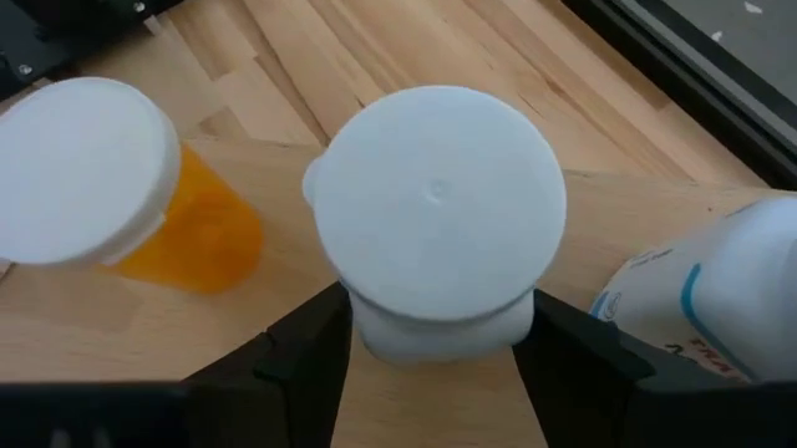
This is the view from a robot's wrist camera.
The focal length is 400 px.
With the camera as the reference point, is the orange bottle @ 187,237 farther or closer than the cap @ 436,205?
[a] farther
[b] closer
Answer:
[a]
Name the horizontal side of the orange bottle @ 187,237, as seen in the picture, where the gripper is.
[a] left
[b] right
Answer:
[b]
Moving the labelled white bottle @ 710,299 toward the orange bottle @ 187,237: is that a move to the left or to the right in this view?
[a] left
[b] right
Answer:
[a]
